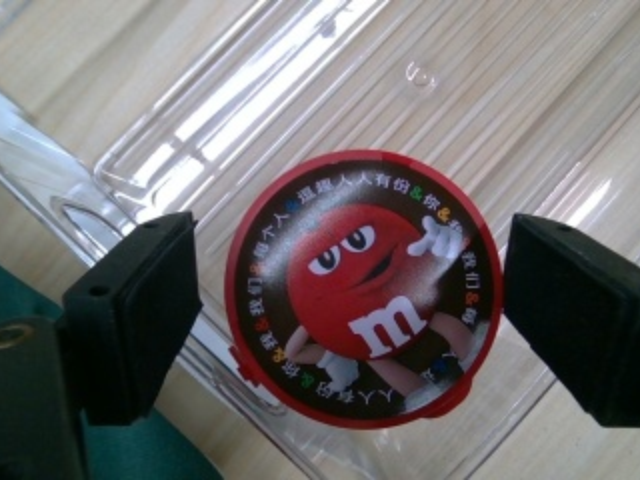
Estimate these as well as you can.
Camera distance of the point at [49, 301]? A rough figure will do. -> About 17 centimeters.
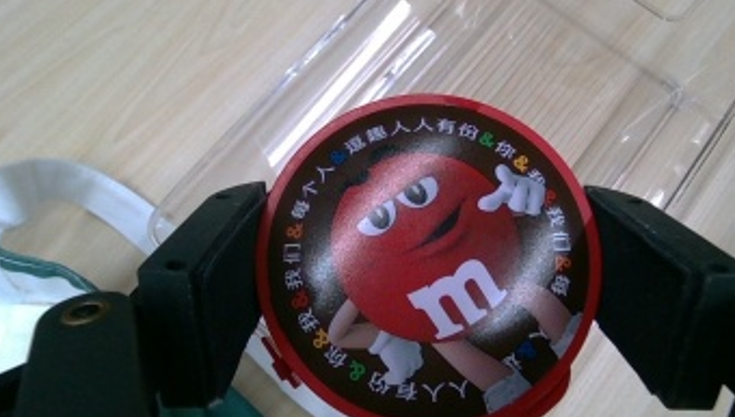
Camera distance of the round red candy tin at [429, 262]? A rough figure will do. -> About 8 centimeters.
